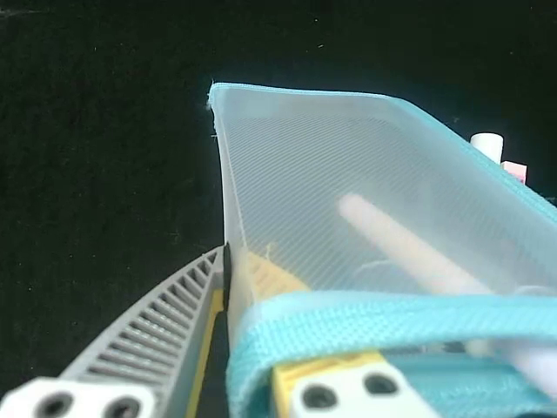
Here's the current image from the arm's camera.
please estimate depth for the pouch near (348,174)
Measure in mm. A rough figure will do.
Roughly 249 mm.
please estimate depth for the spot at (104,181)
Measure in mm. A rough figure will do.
Roughly 289 mm.
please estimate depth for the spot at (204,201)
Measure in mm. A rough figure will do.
Roughly 287 mm.
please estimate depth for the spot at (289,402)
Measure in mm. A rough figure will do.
Roughly 71 mm.
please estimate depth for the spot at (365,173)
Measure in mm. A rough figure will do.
Roughly 250 mm.
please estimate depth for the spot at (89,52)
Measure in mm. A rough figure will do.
Roughly 309 mm.
